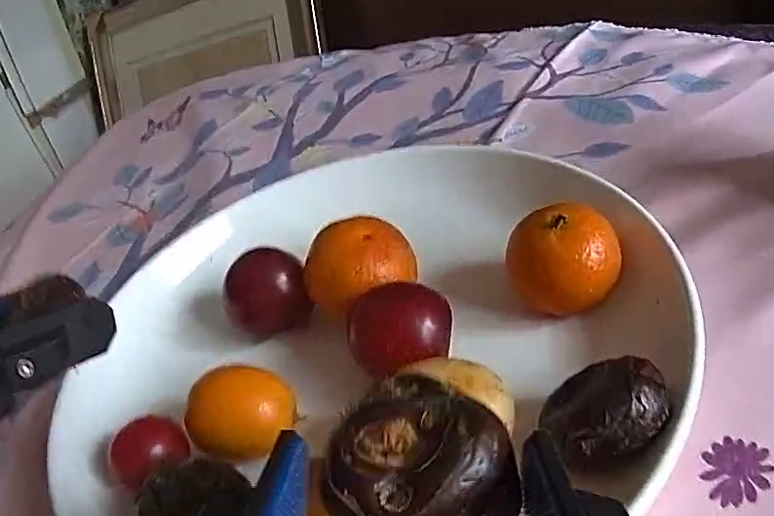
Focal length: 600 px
(1) Wider than 0.7 in? I mean the small orange located at (561, 253).
(A) No
(B) Yes
Solution: (B)
(2) In this picture, how far from the camera is the small orange located at (561, 253)?
(A) 4.9 in
(B) 2.9 in
(C) 1.7 in
(D) 8.4 in
Solution: (D)
(3) How far apart are the plate located at (459, 200) and the small orange located at (561, 253) in real space, point to point?
(A) 1.7 in
(B) 3.7 in
(C) 7.7 in
Solution: (B)
